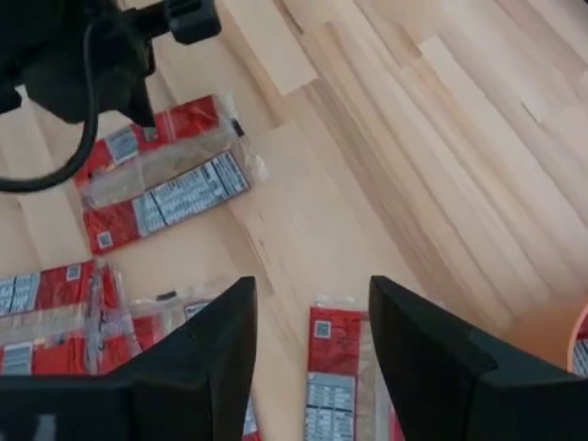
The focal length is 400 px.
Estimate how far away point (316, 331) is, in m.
0.326
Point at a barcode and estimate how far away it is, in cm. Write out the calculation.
Location: (120, 141)
Endpoints: (109, 152), (135, 138)
Apparent span = √((135 - 109)² + (152 - 138)²) = 30 px
True span ≈ 2.9 cm
Distance = focal length · true span / apparent span = 400 · 2.9 / 30 = 38.7 cm
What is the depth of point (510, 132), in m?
0.355
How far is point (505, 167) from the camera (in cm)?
34.9
